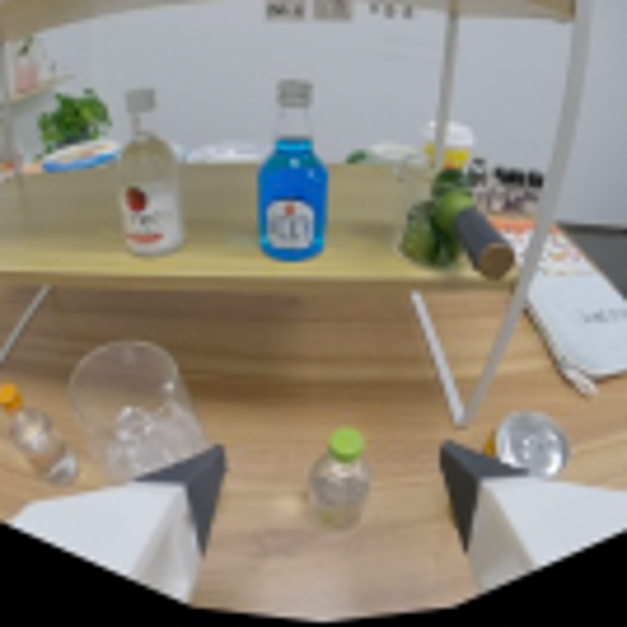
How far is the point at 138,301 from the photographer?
1.486ft

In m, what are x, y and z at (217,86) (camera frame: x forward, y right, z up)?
(1.715, -0.475, 1.078)

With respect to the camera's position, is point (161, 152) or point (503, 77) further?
point (503, 77)

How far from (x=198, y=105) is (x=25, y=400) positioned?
184.2 cm

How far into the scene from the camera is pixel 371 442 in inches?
12.74

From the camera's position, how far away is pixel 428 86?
68.59 inches

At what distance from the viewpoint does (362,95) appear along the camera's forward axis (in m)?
1.772

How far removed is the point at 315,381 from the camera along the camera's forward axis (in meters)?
0.375

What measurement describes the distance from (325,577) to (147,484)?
195mm

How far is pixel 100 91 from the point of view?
5.453ft

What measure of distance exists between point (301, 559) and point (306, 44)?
196.0 centimetres

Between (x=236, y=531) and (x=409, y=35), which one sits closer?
(x=236, y=531)

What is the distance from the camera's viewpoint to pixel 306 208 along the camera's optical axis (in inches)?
8.44

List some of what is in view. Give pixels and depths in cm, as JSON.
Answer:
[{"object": "dark green bottle", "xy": [446, 226], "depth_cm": 21.2}, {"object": "blue bottle", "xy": [292, 184], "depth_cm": 20.7}, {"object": "green cap", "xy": [348, 442], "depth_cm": 20.3}, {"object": "red label", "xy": [147, 189], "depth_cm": 20.5}, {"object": "metal can", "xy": [531, 442], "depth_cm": 20.9}, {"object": "wooden table", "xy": [269, 362], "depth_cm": 39.1}]

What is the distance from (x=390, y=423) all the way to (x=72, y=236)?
0.292 m

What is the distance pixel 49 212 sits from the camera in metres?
0.284

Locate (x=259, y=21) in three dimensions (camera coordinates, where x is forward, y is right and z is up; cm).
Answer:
(151.7, -26.1, 132.9)
